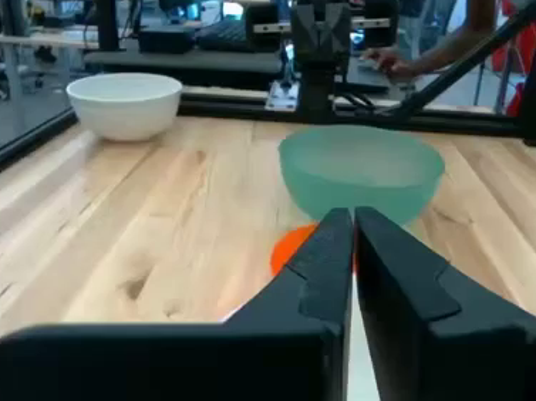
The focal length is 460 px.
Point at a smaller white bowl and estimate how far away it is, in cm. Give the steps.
Position in the image: (124, 103)
Edges: (73, 106), (178, 106)
Apparent size = 178 - 73 = 105 px
True size ≈ 13.2 cm
Depth = focal length · true size / apparent size = 460 · 13.2 / 105 = 57.8 cm
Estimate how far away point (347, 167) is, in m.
0.554
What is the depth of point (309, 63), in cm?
72.9
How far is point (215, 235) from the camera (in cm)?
44.2
